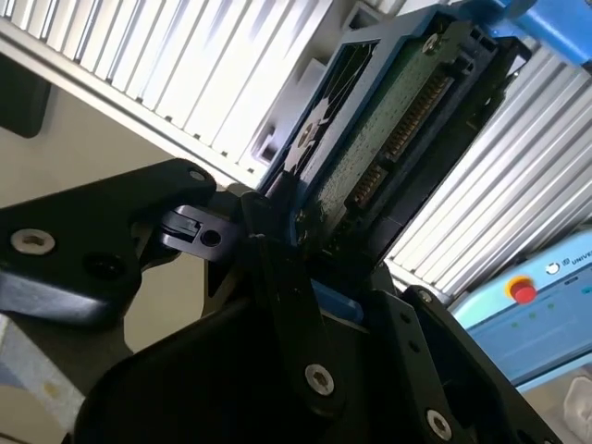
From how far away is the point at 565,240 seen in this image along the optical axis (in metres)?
0.48

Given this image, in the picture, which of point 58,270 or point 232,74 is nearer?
point 58,270

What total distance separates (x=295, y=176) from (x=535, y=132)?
0.43 m

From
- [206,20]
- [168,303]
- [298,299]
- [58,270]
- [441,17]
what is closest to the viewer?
[58,270]

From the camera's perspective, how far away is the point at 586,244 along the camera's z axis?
473 mm

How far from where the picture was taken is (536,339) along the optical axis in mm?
542

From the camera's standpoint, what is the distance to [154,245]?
104mm

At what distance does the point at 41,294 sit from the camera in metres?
0.06

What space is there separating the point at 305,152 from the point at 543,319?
542mm

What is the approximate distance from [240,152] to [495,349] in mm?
476

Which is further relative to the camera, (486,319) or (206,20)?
(486,319)

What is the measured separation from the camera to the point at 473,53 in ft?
0.32

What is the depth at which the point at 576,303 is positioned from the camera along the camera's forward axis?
1.691ft

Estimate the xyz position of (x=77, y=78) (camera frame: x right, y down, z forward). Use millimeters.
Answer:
(-265, -173, 442)

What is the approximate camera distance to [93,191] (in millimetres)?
86

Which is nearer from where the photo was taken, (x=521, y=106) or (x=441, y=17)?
(x=441, y=17)

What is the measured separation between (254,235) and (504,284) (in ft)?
1.65

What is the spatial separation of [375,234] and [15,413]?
2.48m

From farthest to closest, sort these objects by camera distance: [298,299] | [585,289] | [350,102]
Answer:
1. [585,289]
2. [350,102]
3. [298,299]

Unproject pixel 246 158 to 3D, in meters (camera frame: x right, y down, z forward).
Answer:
(-0.062, -0.080, 0.475)

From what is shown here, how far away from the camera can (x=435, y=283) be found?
0.55 m

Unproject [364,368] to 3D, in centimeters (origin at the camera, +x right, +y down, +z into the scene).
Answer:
(1.7, 3.6, 8.8)

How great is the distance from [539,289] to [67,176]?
58.81 inches
